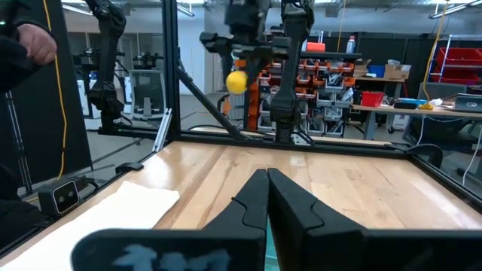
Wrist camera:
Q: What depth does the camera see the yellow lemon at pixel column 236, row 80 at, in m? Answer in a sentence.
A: From the lens, the yellow lemon at pixel column 236, row 80 is about 0.462 m away.
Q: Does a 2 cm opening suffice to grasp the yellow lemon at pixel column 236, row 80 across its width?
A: no
